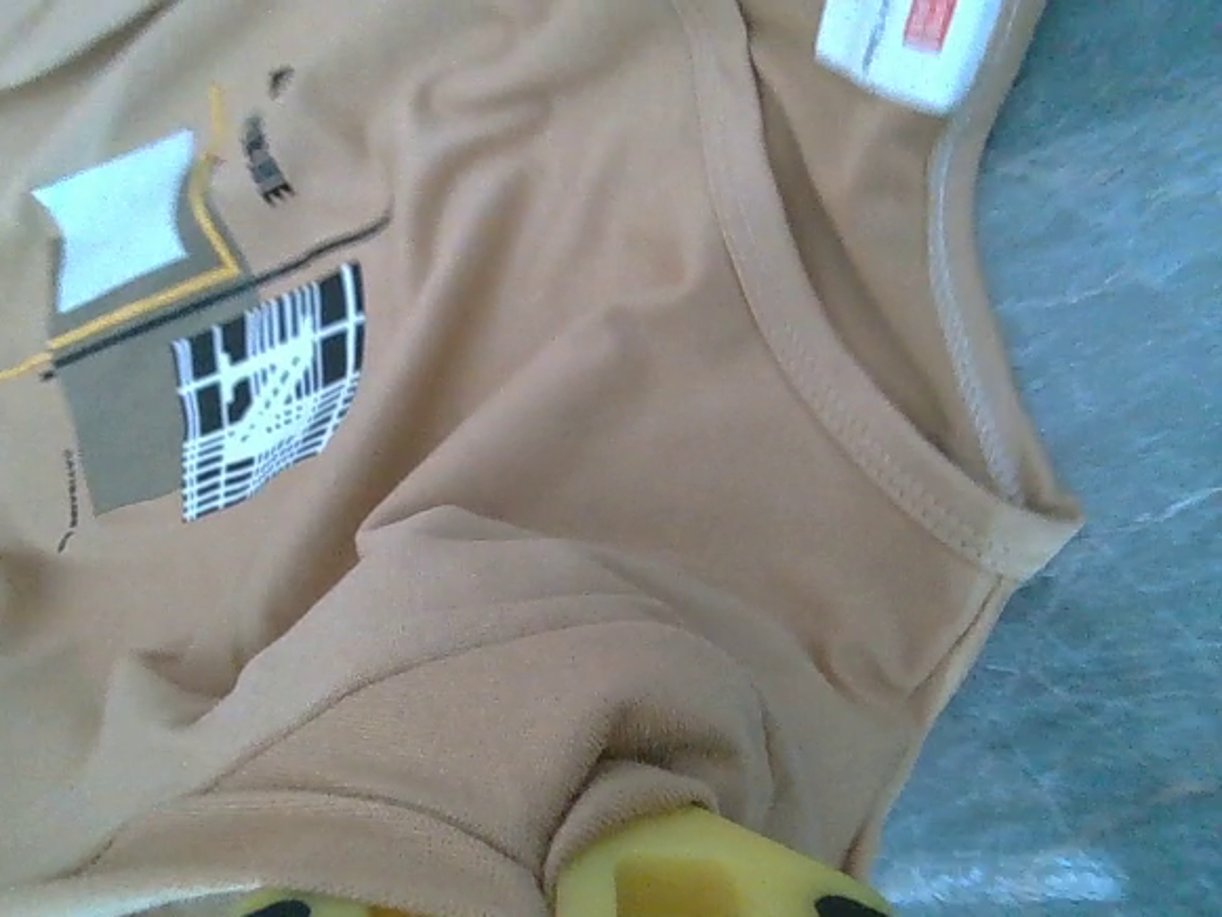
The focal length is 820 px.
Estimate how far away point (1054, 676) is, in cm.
16.0
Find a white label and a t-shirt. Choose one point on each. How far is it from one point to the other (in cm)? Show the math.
White label: at (911, 51), depth ≈ 14.5 cm
T-shirt: at (457, 440), depth ≈ 18.4 cm
Difference across the image ≈ 10.8 cm
Depth difference = 18.4 - 14.5 = 3.9 cm
Total distance = sqrt(difference across the image^2 + depth difference^2) = sqrt(10.8^2 + 3.9^2) = 11.5 cm
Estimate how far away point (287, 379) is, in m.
0.227
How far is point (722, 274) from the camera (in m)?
0.173
